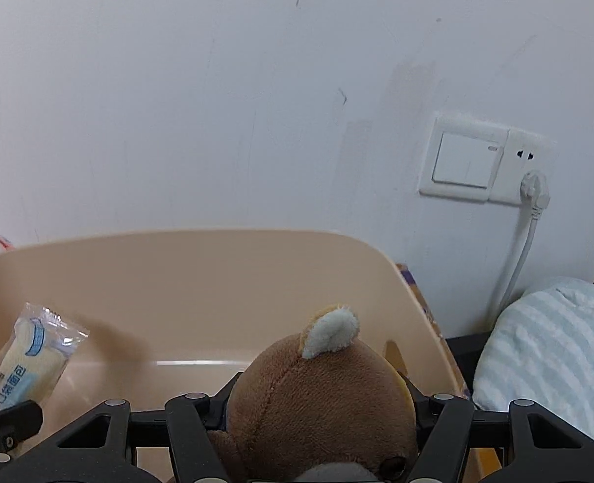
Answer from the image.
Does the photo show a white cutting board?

nope

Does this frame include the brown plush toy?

yep

